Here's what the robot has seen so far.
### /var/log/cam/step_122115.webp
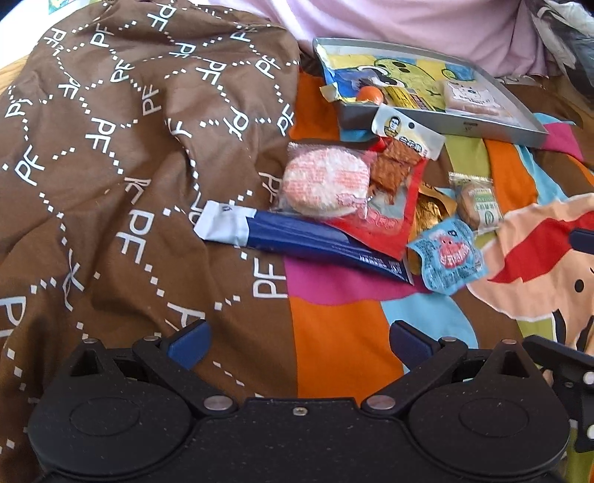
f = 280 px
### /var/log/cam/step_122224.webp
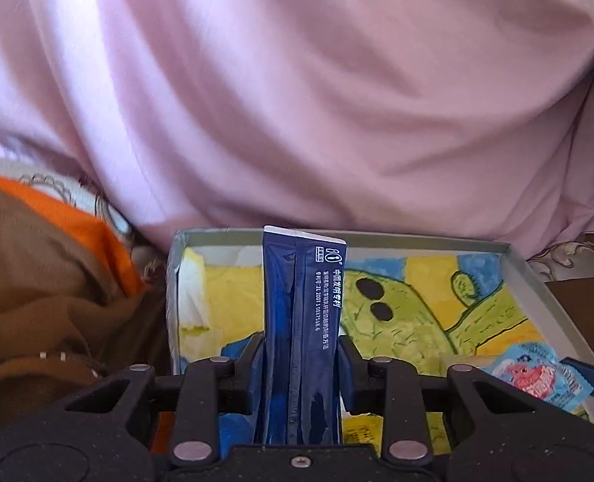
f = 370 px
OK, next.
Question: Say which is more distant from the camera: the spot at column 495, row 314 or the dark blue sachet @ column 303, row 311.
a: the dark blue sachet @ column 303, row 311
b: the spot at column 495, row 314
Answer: b

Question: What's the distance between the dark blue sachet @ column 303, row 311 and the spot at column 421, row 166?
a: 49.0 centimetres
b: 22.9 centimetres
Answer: b

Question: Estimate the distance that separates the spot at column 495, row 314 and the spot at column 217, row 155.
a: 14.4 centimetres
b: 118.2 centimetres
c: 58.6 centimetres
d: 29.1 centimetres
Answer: d

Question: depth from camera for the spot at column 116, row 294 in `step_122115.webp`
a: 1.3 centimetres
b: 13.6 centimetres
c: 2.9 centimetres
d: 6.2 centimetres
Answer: b

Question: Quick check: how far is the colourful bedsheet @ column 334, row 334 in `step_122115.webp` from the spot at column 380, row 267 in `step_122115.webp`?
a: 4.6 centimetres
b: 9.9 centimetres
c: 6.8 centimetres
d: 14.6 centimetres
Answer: c

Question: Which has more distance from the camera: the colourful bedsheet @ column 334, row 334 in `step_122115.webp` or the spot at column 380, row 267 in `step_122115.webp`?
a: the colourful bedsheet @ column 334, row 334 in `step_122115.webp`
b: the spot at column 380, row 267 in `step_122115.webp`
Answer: b

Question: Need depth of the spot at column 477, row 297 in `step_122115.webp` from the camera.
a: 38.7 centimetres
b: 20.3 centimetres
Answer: b

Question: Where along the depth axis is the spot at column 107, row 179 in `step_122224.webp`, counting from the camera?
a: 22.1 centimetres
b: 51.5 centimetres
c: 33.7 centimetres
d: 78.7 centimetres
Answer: a

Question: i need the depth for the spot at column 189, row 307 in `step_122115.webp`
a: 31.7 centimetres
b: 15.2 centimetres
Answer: b

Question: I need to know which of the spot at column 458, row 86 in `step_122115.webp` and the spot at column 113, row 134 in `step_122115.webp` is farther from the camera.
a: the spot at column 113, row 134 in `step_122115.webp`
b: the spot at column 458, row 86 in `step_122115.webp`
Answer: b

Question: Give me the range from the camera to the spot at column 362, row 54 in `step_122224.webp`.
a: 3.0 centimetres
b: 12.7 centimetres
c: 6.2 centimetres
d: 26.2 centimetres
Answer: d

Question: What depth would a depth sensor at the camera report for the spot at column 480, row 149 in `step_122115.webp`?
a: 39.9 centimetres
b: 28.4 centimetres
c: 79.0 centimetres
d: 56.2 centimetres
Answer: b

